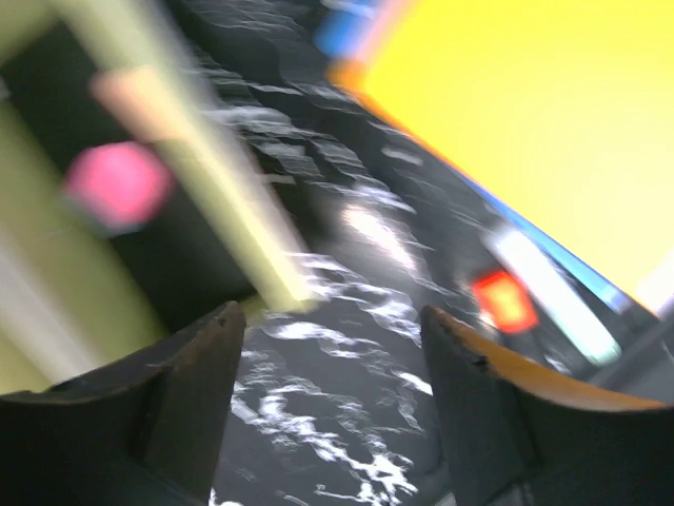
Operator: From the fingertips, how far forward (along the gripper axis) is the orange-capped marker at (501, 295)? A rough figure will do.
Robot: About 8cm along the axis.
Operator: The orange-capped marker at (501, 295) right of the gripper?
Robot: Yes
